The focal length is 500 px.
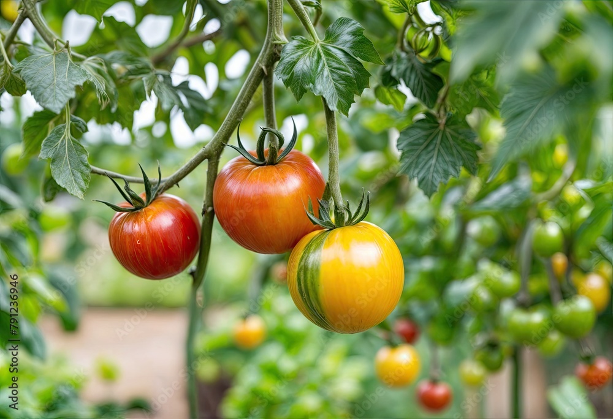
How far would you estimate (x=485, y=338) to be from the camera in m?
0.86

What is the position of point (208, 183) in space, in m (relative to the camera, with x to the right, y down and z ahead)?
(-0.08, -0.02, 0.40)

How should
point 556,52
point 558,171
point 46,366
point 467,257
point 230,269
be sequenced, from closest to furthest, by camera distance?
point 556,52
point 558,171
point 467,257
point 46,366
point 230,269

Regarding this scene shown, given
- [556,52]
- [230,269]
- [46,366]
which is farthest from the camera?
[230,269]

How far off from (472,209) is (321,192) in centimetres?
35

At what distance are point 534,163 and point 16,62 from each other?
654mm

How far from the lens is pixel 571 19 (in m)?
0.37

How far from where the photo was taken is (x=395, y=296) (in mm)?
354

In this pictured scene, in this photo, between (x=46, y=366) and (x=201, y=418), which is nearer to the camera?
(x=46, y=366)

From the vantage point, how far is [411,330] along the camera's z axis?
976mm

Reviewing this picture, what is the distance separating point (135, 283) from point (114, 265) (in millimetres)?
354

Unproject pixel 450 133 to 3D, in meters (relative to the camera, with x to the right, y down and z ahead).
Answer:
(0.13, -0.07, 0.45)

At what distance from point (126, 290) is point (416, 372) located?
329 centimetres

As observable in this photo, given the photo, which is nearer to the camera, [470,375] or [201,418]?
[470,375]

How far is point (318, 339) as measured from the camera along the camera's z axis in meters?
1.46

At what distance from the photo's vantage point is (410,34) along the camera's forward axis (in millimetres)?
516

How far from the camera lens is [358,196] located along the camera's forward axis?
3.23 feet

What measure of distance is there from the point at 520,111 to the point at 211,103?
429mm

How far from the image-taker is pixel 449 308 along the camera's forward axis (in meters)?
0.79

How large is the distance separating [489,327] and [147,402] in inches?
24.8

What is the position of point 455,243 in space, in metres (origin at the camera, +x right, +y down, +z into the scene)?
(0.25, 0.06, 0.84)

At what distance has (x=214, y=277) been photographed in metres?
2.95

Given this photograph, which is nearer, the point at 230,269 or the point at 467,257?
the point at 467,257
